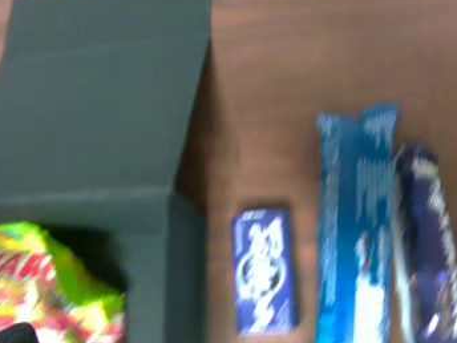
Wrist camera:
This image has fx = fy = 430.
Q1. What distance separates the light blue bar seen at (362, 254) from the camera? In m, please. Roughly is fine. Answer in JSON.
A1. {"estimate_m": 0.26}

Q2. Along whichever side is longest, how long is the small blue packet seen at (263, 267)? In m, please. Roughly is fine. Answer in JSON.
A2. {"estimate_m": 0.08}

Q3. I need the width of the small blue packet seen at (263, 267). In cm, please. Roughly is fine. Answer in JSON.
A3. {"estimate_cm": 4}

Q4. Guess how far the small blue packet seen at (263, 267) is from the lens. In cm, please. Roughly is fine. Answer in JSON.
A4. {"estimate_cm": 28}

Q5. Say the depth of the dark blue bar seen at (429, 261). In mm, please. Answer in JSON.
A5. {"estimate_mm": 265}

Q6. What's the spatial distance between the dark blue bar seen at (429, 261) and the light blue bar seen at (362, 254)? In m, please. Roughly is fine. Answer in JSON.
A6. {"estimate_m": 0.05}

